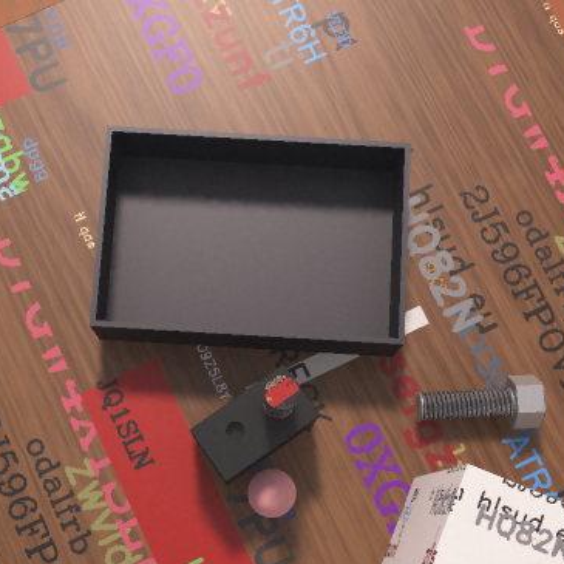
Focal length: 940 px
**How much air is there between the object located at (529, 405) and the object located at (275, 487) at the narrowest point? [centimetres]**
9 cm

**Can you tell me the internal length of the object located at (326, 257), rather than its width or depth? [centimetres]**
20 cm

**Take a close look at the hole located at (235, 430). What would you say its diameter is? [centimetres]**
1 cm

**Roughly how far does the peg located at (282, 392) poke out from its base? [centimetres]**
5 cm

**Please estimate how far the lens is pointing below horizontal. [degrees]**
75°

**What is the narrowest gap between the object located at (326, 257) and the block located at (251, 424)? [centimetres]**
2 cm

